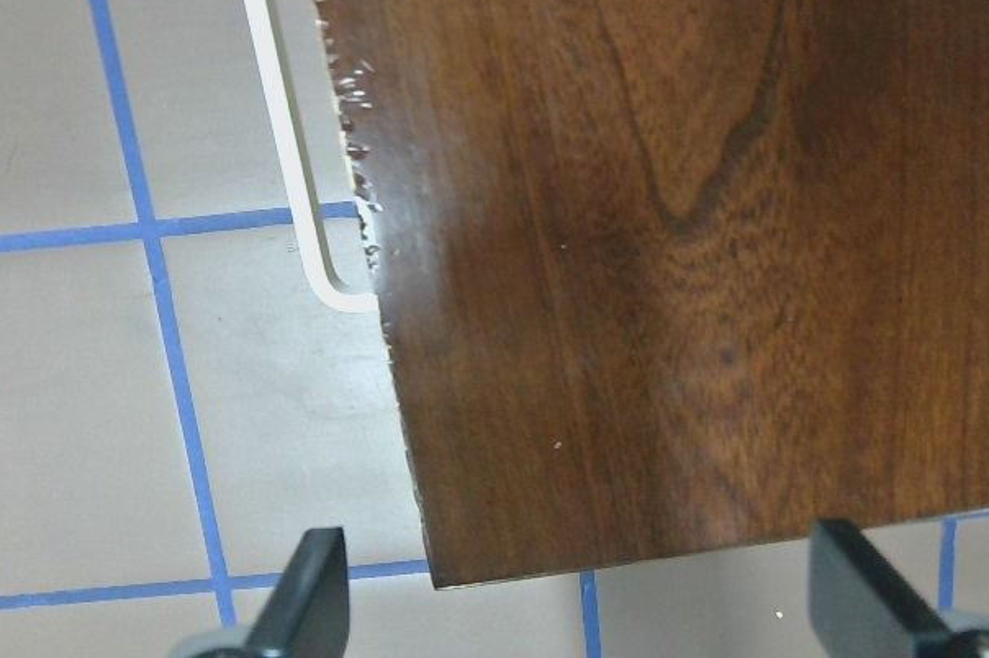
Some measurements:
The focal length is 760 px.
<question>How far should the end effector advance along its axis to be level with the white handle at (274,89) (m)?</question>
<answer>0.136m.</answer>
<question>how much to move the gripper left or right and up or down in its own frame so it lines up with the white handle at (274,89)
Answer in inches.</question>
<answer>4.0in left and 4.3in up.</answer>
